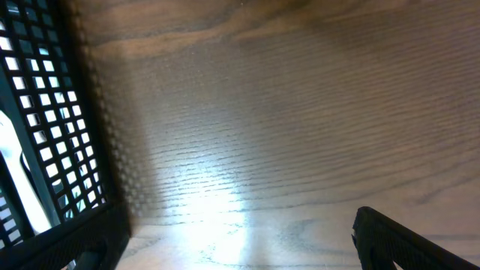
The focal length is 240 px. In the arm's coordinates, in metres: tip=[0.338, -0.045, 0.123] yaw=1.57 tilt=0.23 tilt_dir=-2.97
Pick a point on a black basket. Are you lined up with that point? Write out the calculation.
Black basket: pixel (46, 104)
Spot straight below the gripper: (244, 141)
Offset right in the image ≈ -0.143 m
Offset up in the image ≈ 0.038 m
Image right, in the arm's axes = (cos(yaw), sin(yaw)) = (cos(1.57), sin(1.57)) = (0.001, 1.000)
Image up, in the arm's axes = (-sin(yaw), cos(yaw)) = (-1.000, 0.001)
Move = offset right × image right + offset up × image up = -0.143 × (0.001, 1.000) + 0.038 × (-1.000, 0.001) = (-0.038, -0.143) m
Goal = tip + move = (0.338, -0.045) + (-0.038, -0.143) = (0.300, -0.188) m
Length of the move = √((-0.038)² + (-0.143)²) = 0.148 m
Lined up (within 0.02 m)? 0.148 ≥ 0.02, so no
